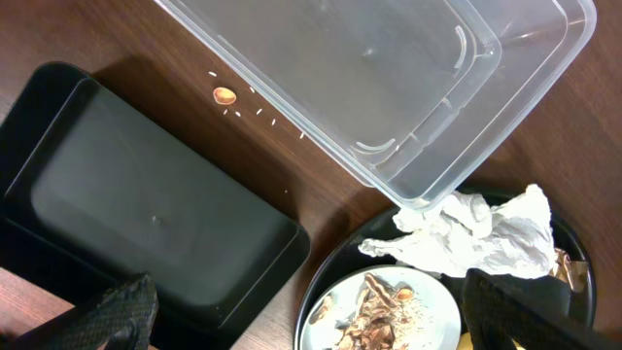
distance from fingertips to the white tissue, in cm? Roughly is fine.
Close to 27 cm.
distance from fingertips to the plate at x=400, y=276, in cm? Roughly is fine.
Close to 29 cm.
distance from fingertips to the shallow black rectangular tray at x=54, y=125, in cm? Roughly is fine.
Close to 31 cm.
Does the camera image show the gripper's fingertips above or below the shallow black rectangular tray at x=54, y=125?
In the camera image, the gripper's fingertips are below the shallow black rectangular tray at x=54, y=125.
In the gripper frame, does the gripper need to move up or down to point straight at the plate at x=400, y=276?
Go down.
